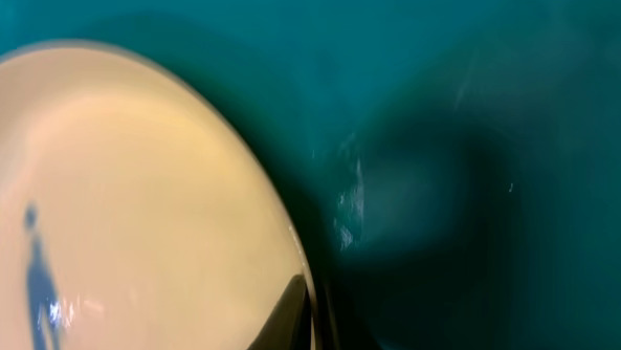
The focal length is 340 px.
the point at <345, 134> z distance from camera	9 cm.
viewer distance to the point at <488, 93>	8 cm.
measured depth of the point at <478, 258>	8 cm.
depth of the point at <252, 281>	10 cm.
